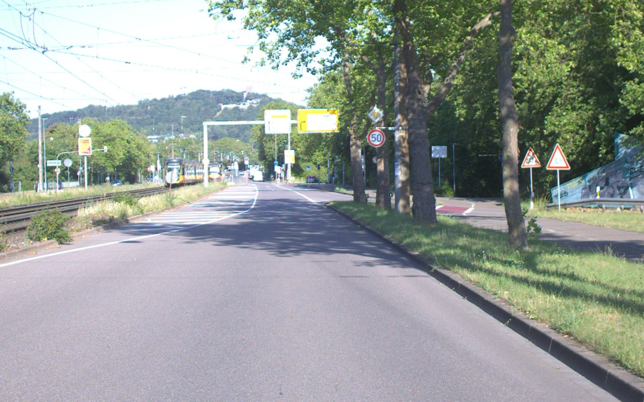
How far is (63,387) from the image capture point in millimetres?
9792

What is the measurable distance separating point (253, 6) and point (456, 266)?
3015cm

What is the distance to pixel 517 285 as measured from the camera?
1629 cm

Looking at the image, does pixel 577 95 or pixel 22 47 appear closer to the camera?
pixel 22 47

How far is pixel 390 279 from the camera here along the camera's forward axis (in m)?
20.0

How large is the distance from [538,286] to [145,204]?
106 feet

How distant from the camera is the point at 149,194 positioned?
1897 inches

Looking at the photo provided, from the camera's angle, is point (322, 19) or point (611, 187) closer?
point (322, 19)

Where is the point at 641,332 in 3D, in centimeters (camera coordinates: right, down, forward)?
(267, 110, 1150)

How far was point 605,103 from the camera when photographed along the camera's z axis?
67.3 meters

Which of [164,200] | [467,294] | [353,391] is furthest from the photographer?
[164,200]

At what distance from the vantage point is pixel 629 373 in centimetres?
986

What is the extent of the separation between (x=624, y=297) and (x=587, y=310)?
2168 mm

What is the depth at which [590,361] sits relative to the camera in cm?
1070

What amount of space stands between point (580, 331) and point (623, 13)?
27.6 m

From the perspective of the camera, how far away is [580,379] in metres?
10.6

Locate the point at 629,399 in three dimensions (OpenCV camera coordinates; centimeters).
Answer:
(211, 136, 946)

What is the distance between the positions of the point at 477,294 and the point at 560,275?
4.81ft

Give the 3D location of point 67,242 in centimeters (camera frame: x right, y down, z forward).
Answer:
(-533, 85, 2853)

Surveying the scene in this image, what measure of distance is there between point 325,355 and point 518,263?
913 cm

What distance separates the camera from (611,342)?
36.3 feet

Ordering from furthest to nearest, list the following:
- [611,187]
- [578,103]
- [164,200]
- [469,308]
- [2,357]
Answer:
[578,103], [611,187], [164,200], [469,308], [2,357]
